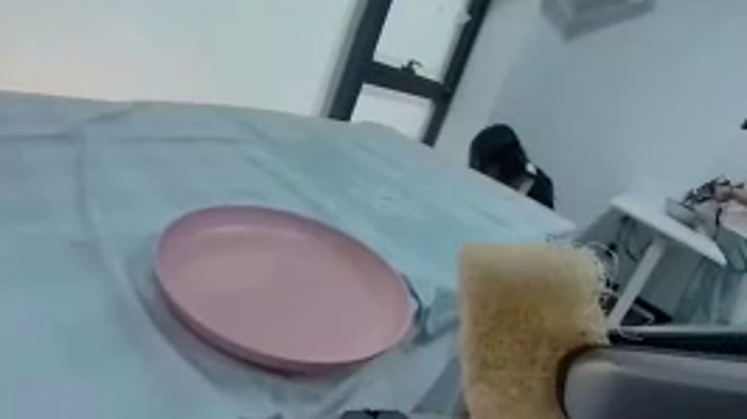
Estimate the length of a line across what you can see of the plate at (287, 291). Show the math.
Physical size ≈ 24.1 cm
Opposite edges: (155, 260), (413, 325)
Size in pixels = √((413 − 155)² + (325 − 260)²) = 266 px
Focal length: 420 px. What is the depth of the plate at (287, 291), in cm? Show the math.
Depth = focal length × physical size / size in pixels = 420 × 24.1 / 266 = 38.1 cm
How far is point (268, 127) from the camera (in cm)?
94.5
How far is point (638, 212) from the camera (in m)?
1.933
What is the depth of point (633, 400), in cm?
8.5
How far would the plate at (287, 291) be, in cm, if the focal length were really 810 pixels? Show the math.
Depth = focal length × physical size / size in pixels = 810 × 24.1 / 266 = 73.4 cm
